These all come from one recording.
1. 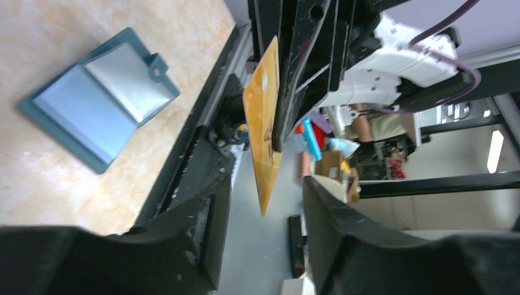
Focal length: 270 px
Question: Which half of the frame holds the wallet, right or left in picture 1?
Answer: left

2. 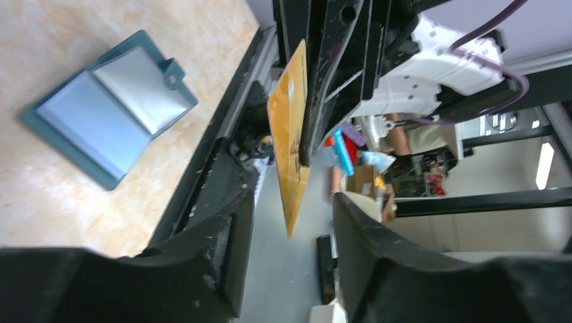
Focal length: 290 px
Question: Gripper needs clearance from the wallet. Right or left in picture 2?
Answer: right

